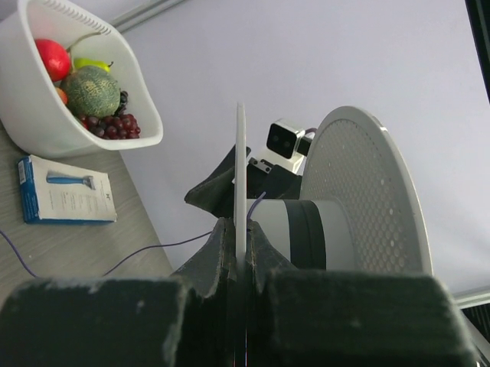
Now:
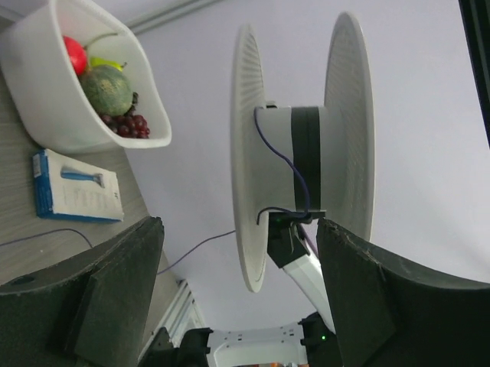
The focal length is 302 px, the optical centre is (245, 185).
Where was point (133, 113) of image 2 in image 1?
[124, 112]
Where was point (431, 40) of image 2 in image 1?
[429, 19]
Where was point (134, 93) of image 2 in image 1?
[122, 92]
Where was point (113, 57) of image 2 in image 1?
[99, 57]
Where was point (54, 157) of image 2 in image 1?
[39, 162]
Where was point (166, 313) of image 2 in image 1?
hidden
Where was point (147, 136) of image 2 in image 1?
[137, 135]
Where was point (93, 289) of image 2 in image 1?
on the gripper
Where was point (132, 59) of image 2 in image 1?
[119, 57]
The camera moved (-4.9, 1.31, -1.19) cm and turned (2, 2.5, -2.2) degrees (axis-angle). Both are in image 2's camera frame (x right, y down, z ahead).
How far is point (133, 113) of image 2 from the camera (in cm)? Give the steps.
In image 1: (124, 112)
Lens distortion: small
Without the rotation = (124, 112) rotated by (-2, -2.5, 2.2) degrees = (112, 117)
Parallax in x = 112 - 133 = -21 px
Pixels from centre = 112 - 245 = -133 px
Depth = (focal length · move right - pixels from centre · move ahead) / parallax = (302 · (-4.9) - (-133) · (-1.19)) / (-21) = (-1479.8 - 158.27) / (-21) = -1638.07 / (-21) = 78.0 cm
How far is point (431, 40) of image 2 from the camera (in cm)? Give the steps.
In image 1: (429, 19)
Lens distortion: small
Without the rotation = (429, 19) rotated by (-2, -2.5, 2.2) degrees = (414, 43)
Parallax in x = 414 - 431 = -17 px
Pixels from centre = 414 - 245 = 169 px
Depth = (focal length · move right - pixels from centre · move ahead) / parallax = (302 · (-4.9) - 169 · (-1.19)) / (-17) = (-1479.8 - (-201.11)) / (-17) = -1278.69 / (-17) = 75.2 cm
